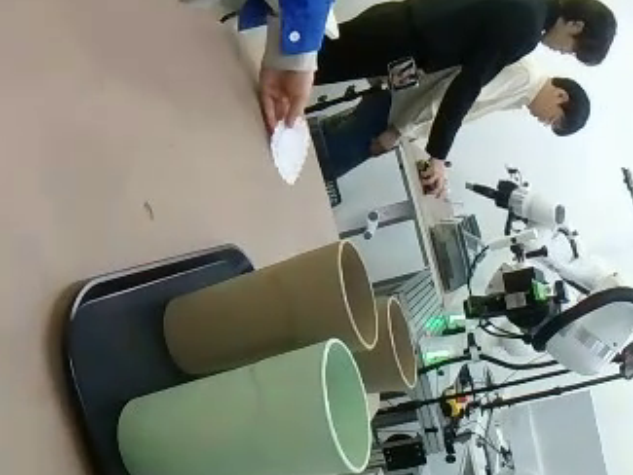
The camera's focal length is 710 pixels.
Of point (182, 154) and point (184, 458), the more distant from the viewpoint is point (182, 154).
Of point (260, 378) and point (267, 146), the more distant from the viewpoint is point (267, 146).
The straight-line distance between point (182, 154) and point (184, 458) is 361 millimetres.
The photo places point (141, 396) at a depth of 484 millimetres.
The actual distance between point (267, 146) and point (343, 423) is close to 591 millimetres.
